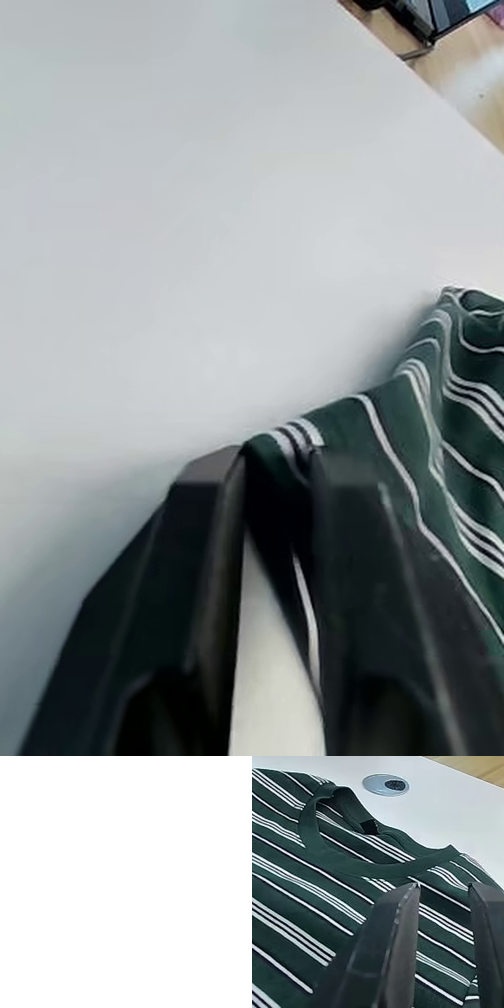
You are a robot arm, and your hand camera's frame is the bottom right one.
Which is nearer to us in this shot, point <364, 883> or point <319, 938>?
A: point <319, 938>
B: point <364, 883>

A

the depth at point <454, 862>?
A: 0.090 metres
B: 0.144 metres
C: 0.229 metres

C

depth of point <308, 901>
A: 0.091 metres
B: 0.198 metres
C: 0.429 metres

B

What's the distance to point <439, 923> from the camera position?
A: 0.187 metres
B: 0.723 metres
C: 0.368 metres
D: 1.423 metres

A

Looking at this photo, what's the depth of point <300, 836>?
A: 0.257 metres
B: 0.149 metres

A

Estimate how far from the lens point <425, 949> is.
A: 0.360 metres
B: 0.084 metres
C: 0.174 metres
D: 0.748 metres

C

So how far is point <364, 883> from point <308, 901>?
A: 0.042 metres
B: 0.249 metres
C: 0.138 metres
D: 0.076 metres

A

